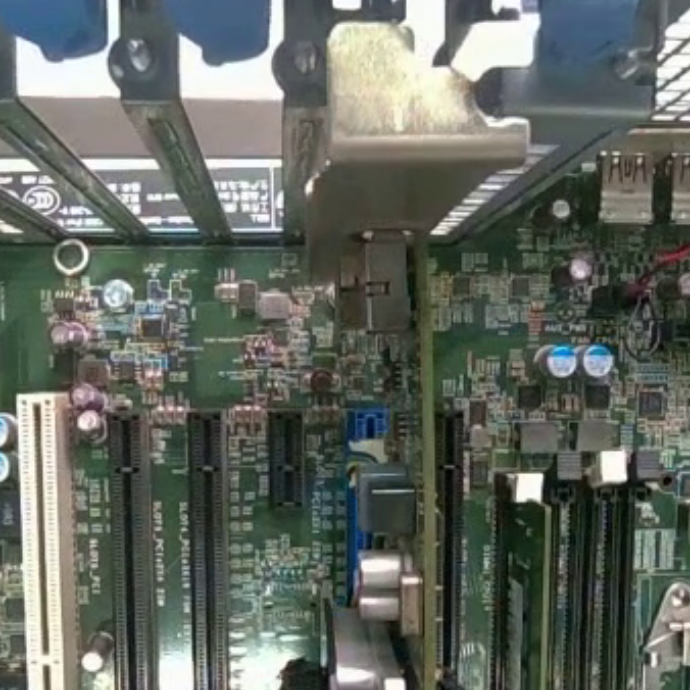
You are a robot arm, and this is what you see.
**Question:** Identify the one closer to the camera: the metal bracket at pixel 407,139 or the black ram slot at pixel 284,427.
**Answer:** Pretty sure it's the metal bracket.

